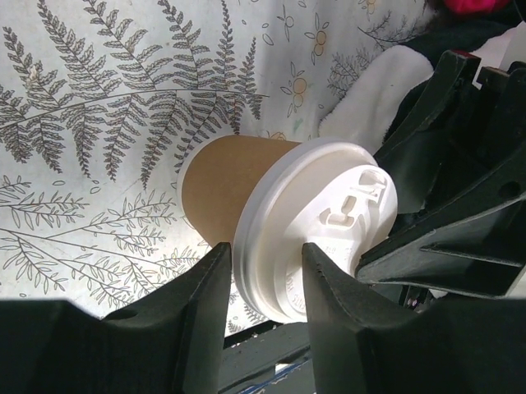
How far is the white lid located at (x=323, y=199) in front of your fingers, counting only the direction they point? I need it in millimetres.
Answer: Around 8 millimetres forward.
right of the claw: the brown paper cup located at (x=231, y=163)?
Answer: Nope
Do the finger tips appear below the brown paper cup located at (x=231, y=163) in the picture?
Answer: Yep.
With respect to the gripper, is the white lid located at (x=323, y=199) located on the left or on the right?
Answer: Right, judging by the image.
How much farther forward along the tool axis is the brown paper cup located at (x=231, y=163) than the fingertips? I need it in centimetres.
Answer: I'd say 4.2 centimetres.
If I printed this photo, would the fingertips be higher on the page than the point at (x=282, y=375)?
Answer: Yep.
